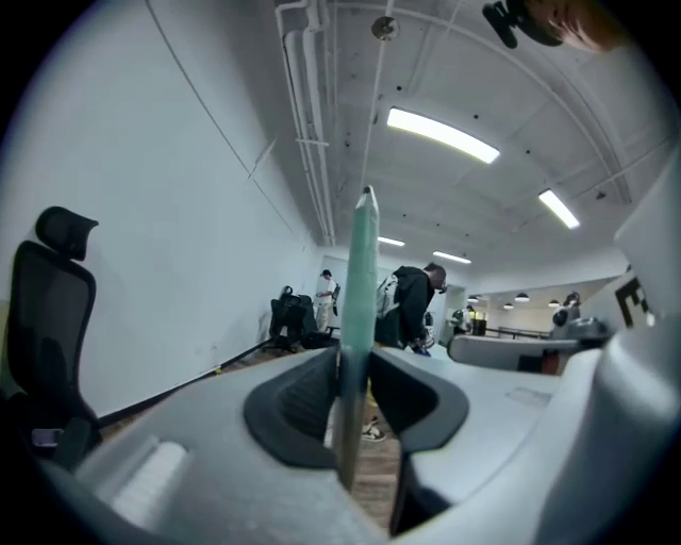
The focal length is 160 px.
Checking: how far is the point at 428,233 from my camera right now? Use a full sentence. Along the camera's viewing axis, the point at 428,233 is 4.61m out.
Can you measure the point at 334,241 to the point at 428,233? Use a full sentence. A straight line from the point at 334,241 to the point at 428,233 would be 2.89m long.
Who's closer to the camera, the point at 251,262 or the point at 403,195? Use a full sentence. Checking the point at 251,262 against the point at 403,195, the one with less depth is the point at 251,262.
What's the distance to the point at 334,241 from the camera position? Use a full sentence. The depth at the point at 334,241 is 4.71m.
